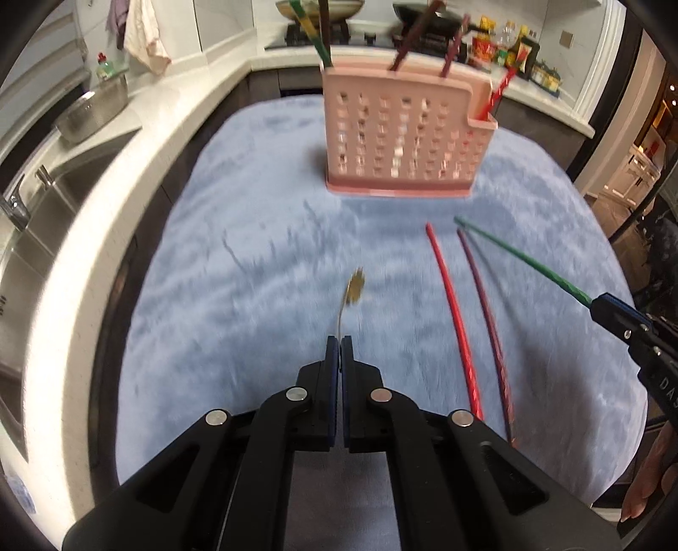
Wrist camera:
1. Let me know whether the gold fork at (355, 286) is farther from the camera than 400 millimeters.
No
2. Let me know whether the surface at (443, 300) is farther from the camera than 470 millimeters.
No
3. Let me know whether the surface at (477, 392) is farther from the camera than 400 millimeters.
No
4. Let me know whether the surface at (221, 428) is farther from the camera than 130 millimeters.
No
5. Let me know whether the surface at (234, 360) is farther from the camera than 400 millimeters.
No
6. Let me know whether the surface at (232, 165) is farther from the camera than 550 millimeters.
No
